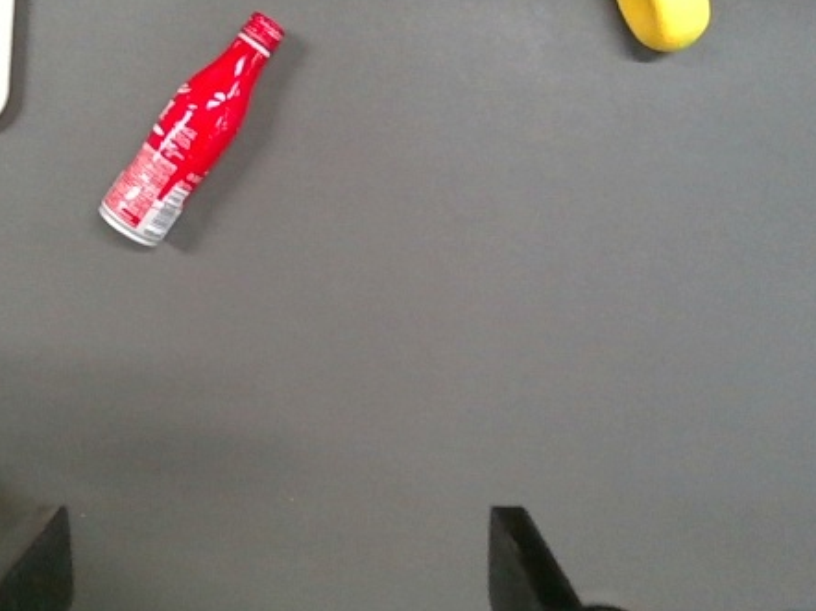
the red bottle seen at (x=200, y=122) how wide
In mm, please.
50

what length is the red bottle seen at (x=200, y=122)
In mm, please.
186

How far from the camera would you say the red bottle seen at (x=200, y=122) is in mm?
503

